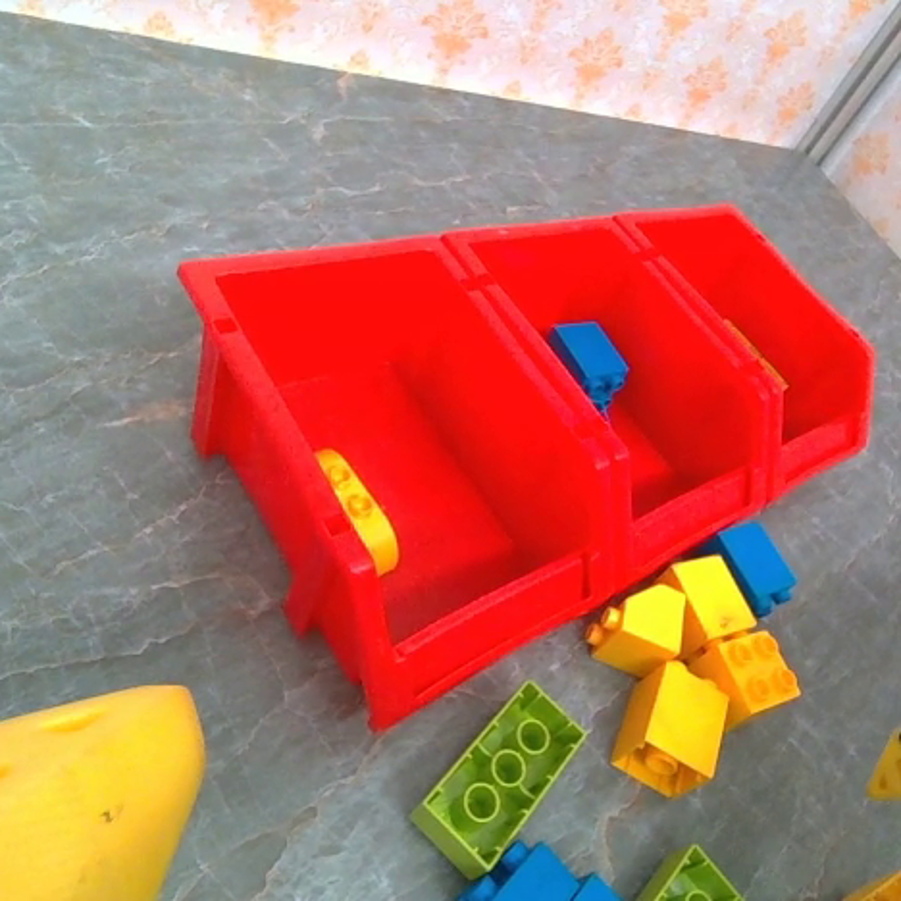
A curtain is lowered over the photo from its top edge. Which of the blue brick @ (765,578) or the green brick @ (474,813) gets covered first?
the blue brick

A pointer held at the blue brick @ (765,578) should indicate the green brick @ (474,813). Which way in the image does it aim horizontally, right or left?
left

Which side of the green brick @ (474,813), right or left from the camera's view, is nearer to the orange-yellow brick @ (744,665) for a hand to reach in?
right

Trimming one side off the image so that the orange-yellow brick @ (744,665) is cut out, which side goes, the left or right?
right

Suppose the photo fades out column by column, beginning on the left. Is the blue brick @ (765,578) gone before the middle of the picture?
no

